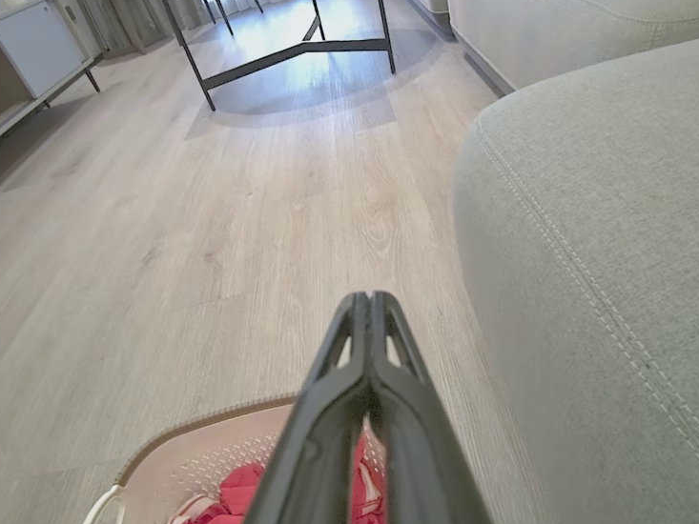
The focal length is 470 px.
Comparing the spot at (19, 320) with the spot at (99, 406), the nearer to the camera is the spot at (99, 406).
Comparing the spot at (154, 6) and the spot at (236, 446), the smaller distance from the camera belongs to the spot at (236, 446).
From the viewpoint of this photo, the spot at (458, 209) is 21.1 inches away.
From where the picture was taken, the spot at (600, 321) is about 11.3 inches away.
